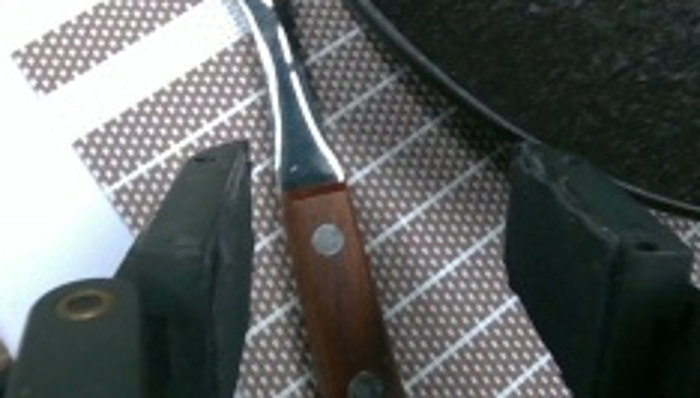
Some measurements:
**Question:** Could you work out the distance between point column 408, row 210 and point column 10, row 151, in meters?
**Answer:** 0.079 meters

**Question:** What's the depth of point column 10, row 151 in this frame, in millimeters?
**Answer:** 123 millimeters

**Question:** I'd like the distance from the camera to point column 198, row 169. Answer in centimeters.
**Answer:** 8.8 centimeters

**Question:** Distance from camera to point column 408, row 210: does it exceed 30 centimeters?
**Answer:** no

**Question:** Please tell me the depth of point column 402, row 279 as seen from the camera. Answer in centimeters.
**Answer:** 13.1 centimeters

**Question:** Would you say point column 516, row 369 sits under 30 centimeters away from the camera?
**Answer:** yes

